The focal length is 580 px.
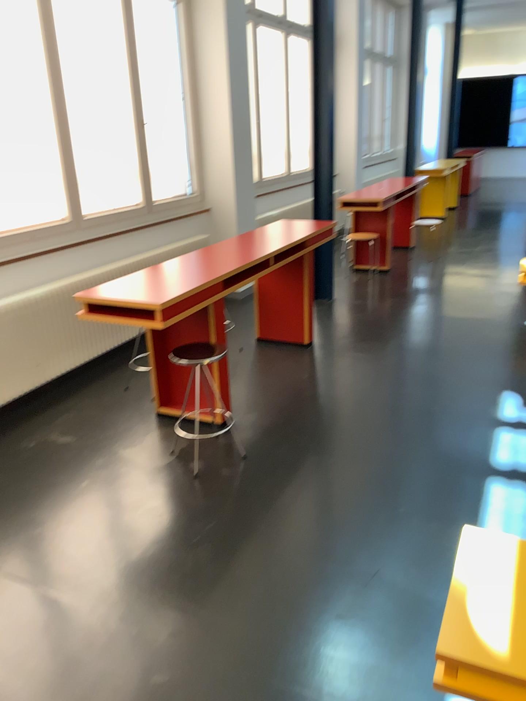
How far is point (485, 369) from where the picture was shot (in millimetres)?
3961

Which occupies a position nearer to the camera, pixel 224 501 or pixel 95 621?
pixel 95 621

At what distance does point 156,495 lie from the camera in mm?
2723

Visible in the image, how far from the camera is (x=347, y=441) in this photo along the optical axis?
123 inches

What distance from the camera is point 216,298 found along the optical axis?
315cm

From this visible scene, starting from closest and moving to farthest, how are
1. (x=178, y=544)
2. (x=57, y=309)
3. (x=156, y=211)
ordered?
(x=178, y=544) < (x=57, y=309) < (x=156, y=211)

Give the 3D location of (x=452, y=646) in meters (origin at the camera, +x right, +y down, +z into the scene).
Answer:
(0.45, 0.71, 1.37)

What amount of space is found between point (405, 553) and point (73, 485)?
1577 millimetres

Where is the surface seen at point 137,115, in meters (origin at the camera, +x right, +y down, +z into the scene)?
(-1.01, -1.84, 4.70)

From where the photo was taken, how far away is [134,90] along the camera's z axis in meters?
4.62

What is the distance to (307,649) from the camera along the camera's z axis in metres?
1.88

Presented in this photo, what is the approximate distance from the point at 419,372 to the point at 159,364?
177 centimetres

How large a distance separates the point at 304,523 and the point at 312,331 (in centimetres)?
246

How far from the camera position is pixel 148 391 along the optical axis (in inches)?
150

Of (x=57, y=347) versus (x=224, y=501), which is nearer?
(x=224, y=501)

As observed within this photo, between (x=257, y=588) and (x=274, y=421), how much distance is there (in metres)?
1.30

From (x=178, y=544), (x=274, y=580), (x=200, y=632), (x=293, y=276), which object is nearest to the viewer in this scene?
(x=200, y=632)

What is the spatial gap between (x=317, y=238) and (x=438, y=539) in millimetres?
2541

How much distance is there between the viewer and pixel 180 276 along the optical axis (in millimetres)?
3031

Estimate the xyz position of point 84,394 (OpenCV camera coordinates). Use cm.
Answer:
(-115, 34, 379)

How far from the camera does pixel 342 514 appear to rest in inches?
99.8

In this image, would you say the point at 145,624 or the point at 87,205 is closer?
the point at 145,624

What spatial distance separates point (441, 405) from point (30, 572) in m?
2.38
